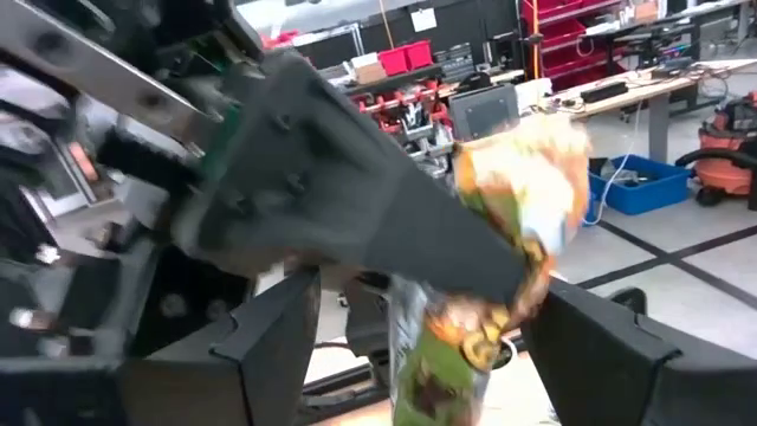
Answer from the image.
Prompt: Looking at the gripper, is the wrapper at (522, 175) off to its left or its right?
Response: Right

